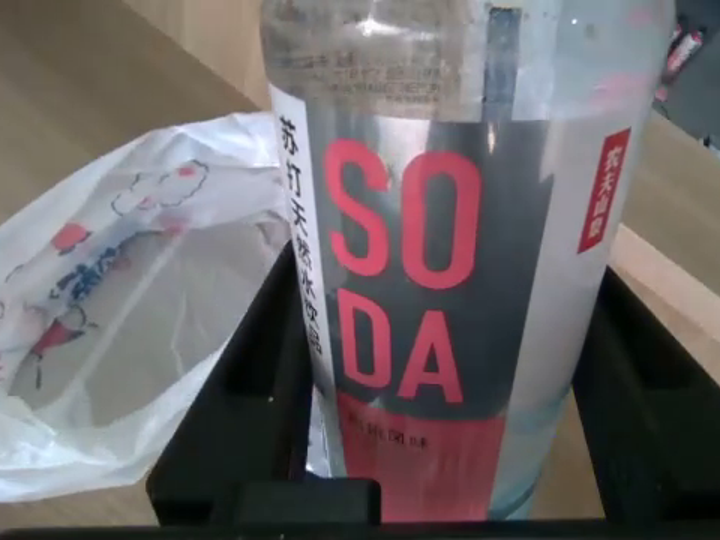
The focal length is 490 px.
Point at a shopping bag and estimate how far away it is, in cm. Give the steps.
Location: (90, 330)
Endpoints: (71, 175), (121, 485)
Span in pixels = √((121 - 71)² + (485 - 175)²) = 314 px
Actual span ≈ 24.1 cm
Depth = focal length × actual span / span in pixels = 490 × 24.1 / 314 = 37.6 cm
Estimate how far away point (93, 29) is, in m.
0.601
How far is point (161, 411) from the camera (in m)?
0.362
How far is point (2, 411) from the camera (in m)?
0.288
